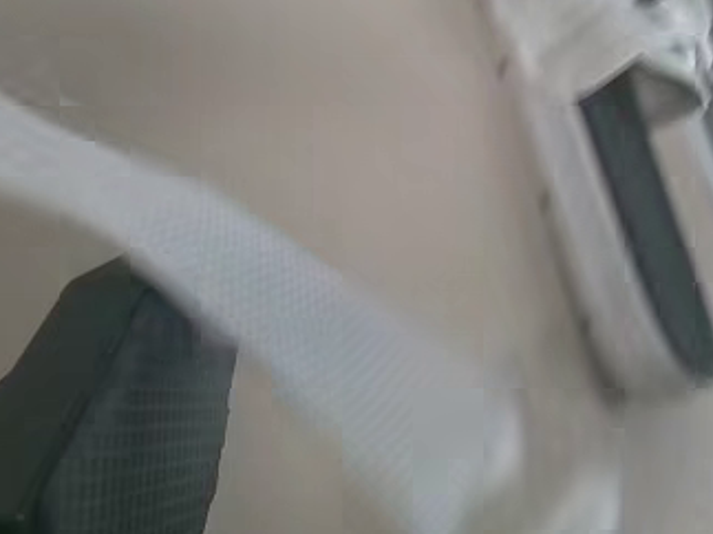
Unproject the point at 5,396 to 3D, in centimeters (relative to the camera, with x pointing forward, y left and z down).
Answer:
(7.2, 2.6, 1.0)

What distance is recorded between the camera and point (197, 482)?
0.086m

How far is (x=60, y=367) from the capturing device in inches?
2.85

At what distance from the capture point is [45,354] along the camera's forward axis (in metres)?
0.075

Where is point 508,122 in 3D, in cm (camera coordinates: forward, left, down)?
(31.9, -5.7, -5.4)

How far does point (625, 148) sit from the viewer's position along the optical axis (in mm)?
331

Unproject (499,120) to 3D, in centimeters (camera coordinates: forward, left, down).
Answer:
(31.2, -5.3, -5.4)

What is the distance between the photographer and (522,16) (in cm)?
30.7

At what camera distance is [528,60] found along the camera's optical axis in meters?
0.309

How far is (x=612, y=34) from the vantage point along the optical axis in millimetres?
294

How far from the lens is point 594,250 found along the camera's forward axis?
0.956ft

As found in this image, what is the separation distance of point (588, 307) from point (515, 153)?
6.3cm

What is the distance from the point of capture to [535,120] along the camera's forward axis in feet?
1.009
